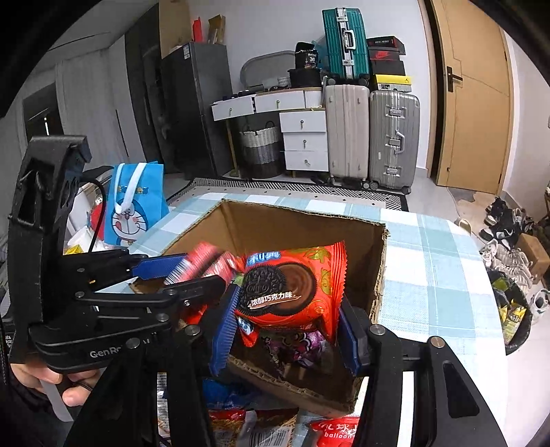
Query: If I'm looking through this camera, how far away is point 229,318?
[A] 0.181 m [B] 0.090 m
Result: B
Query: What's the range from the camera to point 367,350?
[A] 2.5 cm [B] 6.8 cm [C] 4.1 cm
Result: B
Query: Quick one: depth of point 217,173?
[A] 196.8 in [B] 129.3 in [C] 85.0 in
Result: C
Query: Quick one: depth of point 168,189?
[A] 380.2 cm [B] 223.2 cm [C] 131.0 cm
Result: B
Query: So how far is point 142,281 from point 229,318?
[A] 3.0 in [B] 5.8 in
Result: B
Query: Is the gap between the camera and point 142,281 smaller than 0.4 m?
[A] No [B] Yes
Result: B
